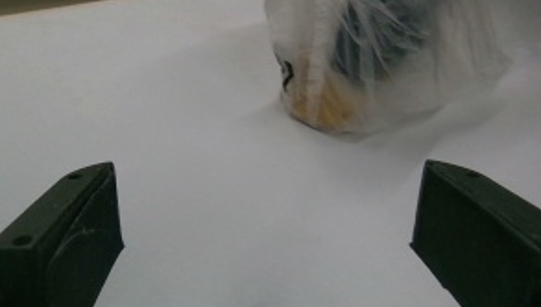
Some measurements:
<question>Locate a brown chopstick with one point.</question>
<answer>Not in this picture.</answer>
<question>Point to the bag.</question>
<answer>[399, 32]</answer>
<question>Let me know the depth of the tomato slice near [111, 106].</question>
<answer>Not in the image.</answer>
